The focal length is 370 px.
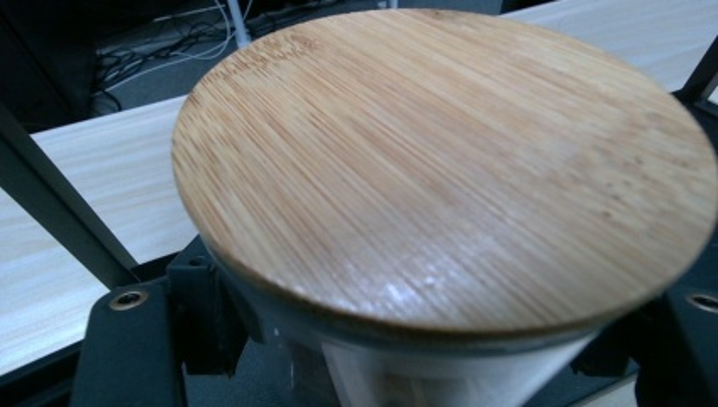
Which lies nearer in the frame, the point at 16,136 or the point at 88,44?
the point at 16,136

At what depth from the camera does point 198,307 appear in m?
0.074

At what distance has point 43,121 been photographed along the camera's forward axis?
1.260 meters

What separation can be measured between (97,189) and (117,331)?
18.6cm

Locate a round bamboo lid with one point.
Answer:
(439, 160)

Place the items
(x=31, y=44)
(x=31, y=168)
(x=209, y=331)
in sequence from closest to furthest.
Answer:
(x=209, y=331) → (x=31, y=168) → (x=31, y=44)

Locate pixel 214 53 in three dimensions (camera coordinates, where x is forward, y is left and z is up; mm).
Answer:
(1692, 670, 695)

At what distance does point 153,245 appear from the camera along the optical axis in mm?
178

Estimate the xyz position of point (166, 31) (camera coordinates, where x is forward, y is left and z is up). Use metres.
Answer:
(1.774, 0.935, 0.838)

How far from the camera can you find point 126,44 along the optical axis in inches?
68.67

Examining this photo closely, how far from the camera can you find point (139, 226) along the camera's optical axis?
187 millimetres

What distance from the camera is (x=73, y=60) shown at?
142.4 cm

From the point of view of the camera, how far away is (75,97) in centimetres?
135.1

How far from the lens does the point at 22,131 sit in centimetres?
9.5

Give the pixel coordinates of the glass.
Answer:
(407, 360)

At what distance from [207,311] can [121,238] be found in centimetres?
14.0

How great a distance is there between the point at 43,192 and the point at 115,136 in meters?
0.166

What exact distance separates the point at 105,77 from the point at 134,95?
25.6 centimetres

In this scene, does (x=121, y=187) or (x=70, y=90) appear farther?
(x=70, y=90)
